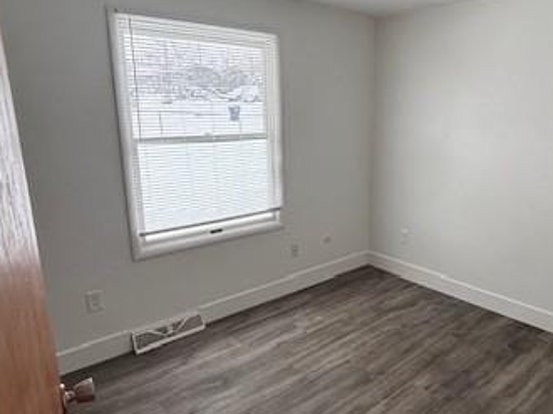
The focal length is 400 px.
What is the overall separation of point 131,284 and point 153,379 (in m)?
0.62

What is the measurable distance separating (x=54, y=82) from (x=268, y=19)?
4.67 feet

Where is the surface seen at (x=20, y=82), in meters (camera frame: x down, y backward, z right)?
(-0.62, -2.36, -1.22)

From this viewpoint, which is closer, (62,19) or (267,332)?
(62,19)

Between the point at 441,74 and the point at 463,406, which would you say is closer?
the point at 463,406

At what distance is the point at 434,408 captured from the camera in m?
2.00

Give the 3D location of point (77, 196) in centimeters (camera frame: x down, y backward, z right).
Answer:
(-6, -259, -107)

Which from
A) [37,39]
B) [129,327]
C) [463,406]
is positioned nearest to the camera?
[463,406]

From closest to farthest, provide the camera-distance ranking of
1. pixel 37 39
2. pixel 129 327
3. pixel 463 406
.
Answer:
pixel 463 406, pixel 37 39, pixel 129 327

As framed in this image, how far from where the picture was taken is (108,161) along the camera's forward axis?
265 cm

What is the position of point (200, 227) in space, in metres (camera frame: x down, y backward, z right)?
(0.14, -3.03, -0.48)

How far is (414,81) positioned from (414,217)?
1183mm

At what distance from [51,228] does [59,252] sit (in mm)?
142

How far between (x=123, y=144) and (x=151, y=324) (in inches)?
46.2

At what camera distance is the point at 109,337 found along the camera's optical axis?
2764mm

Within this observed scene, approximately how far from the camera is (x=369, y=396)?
7.06 feet

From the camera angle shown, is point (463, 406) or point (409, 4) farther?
point (409, 4)

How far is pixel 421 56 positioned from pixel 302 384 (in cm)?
263

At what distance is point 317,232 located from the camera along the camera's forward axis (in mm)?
3591

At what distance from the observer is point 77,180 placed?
2.58 m

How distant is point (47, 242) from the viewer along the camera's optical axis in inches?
99.6

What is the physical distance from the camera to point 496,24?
2593 millimetres

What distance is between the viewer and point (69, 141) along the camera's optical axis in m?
2.52
